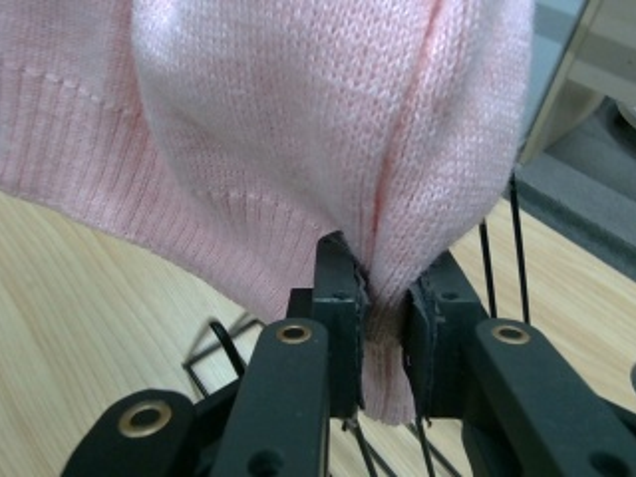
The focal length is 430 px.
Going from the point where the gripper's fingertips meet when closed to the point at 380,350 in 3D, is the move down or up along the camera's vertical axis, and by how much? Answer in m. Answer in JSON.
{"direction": "down", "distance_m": 0.020}

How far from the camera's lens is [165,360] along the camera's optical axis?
1.039ft

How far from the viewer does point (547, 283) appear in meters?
0.369

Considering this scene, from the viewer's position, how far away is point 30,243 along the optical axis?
38.9cm

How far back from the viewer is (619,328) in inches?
13.37

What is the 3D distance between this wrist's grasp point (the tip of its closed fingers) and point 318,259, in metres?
0.023

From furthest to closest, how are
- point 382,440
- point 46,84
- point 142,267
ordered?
point 142,267 → point 382,440 → point 46,84

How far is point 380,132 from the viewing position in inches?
3.03

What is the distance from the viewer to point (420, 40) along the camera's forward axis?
0.072 metres

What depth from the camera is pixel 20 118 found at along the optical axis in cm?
12.6

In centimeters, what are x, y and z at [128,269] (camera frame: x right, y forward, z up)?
(-15.9, 37.2, -2.6)

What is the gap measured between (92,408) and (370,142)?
29.7 centimetres

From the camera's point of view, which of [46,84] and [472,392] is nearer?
[472,392]

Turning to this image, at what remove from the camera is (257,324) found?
1.102ft

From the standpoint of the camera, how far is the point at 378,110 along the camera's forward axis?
7.5 cm

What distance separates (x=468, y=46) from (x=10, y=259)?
0.419 m

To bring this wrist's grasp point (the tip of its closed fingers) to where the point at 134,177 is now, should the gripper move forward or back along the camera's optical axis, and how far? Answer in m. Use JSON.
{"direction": "forward", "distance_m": 0.031}

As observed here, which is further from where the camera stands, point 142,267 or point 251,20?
point 142,267

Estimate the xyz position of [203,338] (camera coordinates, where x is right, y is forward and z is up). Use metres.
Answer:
(-0.085, 0.329, -0.075)

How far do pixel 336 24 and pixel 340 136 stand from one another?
0.062ft

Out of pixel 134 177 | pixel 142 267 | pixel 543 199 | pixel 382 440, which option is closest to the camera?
pixel 134 177

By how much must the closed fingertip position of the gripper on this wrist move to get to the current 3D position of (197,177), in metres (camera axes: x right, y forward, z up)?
(-0.050, 0.016, 0.024)

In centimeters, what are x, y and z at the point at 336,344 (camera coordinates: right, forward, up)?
(0.4, 7.9, -1.9)

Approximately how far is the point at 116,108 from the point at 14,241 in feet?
1.090

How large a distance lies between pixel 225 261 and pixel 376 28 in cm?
10.3

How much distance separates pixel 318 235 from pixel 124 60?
73 mm
